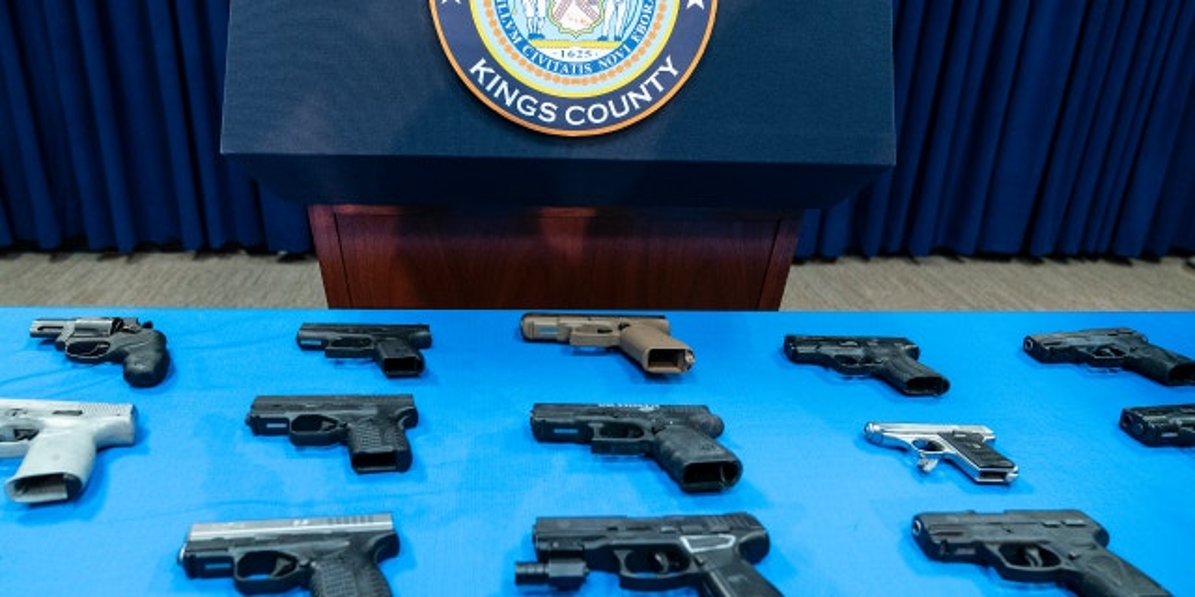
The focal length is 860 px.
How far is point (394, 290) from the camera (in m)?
0.961
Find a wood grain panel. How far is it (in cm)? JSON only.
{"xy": [551, 258], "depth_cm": 95.4}
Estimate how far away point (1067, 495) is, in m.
0.661
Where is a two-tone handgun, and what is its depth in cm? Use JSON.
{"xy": [615, 336], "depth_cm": 82.0}
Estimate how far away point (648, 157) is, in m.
0.821
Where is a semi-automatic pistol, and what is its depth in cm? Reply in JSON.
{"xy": [947, 448], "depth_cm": 69.2}
